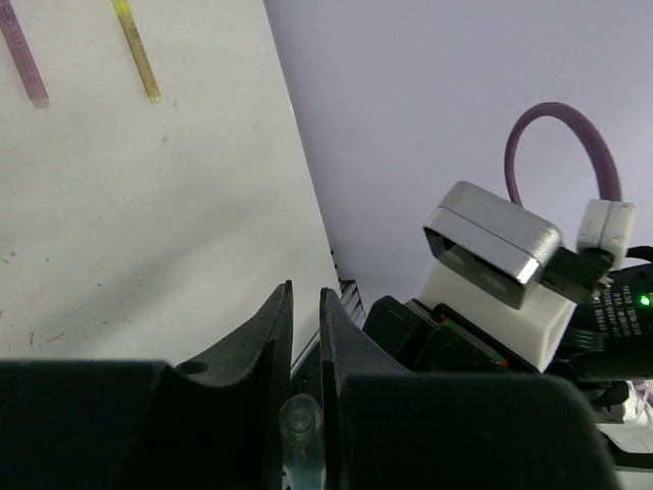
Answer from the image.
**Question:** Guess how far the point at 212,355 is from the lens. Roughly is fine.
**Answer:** 3 in

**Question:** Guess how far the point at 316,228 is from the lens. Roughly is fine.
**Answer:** 28 in

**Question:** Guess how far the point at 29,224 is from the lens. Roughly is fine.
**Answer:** 11 in

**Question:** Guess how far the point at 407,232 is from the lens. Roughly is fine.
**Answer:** 29 in

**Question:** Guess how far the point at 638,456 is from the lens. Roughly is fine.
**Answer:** 16 in

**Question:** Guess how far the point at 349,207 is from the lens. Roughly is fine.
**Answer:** 30 in

